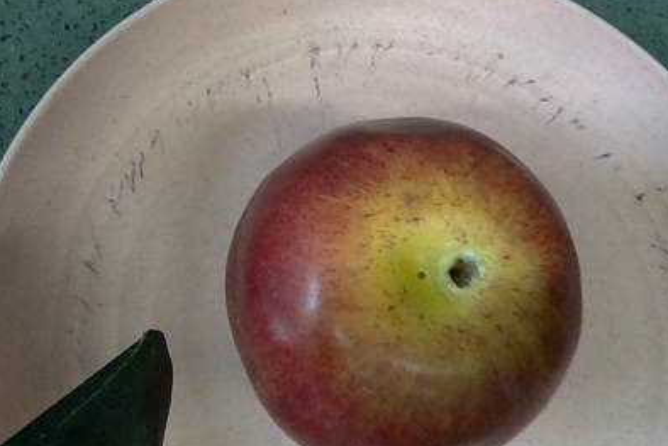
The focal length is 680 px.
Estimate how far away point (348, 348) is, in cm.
11.8
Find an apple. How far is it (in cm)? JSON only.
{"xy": [404, 306], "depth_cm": 12.1}
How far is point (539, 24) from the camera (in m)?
0.227
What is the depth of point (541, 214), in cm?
13.3
